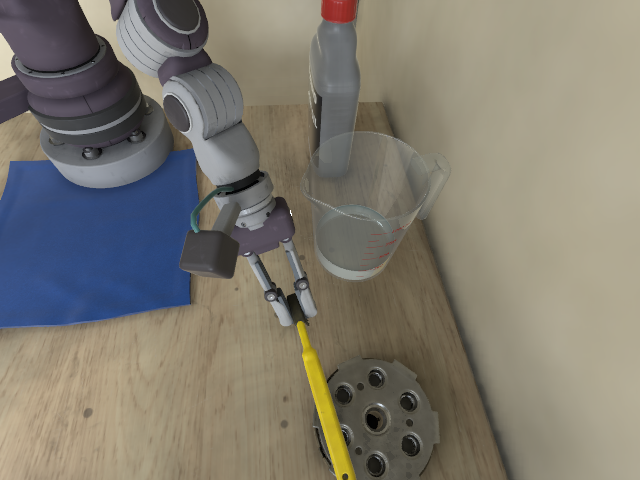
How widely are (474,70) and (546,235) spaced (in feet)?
0.604

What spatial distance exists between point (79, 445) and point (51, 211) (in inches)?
11.97

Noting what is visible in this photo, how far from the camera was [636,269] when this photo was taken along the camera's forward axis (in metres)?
0.196

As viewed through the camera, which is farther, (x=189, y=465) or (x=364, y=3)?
(x=364, y=3)

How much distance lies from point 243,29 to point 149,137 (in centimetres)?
45.2

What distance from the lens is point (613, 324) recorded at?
213mm

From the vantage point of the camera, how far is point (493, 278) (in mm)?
334

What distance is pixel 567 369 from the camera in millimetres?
251

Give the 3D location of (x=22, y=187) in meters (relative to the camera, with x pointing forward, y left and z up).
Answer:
(0.486, 0.420, 0.074)

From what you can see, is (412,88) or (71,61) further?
(412,88)

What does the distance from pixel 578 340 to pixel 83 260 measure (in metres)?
0.513

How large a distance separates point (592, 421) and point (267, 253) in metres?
0.349

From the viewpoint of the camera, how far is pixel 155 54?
20.9 cm

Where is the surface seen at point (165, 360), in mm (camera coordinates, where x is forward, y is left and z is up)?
(372, 167, -130)

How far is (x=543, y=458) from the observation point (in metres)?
0.283

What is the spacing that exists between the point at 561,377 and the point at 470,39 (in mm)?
318

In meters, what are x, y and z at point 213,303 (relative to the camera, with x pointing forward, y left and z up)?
(0.409, 0.127, -0.076)

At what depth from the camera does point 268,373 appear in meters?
0.369

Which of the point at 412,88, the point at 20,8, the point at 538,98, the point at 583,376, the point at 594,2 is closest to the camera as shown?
the point at 594,2

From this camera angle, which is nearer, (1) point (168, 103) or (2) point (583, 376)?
(1) point (168, 103)

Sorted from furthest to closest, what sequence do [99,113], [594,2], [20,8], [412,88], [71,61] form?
[412,88], [99,113], [71,61], [20,8], [594,2]

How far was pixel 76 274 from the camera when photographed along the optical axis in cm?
41.8

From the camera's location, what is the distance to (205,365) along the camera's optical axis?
0.371 meters
